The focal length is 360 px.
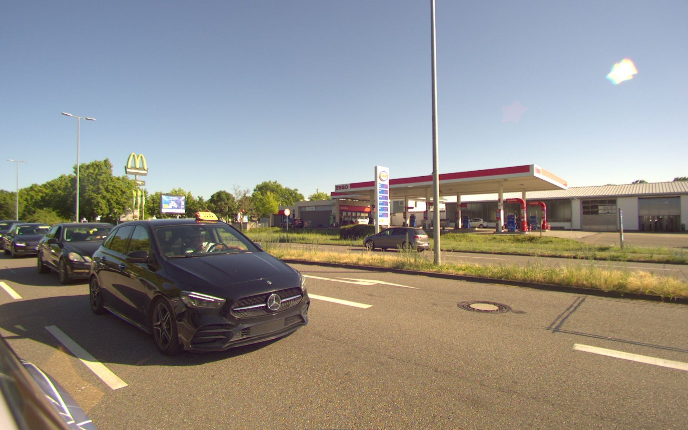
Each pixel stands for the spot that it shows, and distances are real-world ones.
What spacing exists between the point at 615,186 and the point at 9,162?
87452 mm

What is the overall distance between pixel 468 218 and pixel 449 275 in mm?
40495

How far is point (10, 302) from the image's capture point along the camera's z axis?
6.77 metres

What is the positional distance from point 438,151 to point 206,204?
66912 mm

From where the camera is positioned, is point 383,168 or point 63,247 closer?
point 63,247

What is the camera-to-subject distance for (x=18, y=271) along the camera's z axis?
454 inches

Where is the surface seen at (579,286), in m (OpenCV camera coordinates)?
(4.77, 1.41, 7.09)

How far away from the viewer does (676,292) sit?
249 inches

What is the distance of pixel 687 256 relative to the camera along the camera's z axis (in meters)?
15.5

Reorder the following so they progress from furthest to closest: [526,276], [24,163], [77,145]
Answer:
[24,163] > [77,145] > [526,276]

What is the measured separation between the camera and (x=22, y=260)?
592 inches

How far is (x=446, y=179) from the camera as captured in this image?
35920 mm

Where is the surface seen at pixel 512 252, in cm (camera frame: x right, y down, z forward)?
(962, 207, 1978)

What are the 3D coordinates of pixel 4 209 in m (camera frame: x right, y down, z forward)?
(-49.34, -0.69, 52.80)

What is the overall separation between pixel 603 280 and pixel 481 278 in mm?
2306

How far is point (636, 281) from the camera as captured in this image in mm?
6744

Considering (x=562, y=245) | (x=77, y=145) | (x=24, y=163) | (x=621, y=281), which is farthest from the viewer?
(x=24, y=163)

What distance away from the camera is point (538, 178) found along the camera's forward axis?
33459 millimetres

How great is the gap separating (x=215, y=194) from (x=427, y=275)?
2740 inches

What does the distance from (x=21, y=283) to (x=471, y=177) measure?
108 ft

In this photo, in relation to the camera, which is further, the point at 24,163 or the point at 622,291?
the point at 24,163

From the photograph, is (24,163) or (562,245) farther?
(24,163)

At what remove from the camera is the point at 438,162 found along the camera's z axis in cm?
989
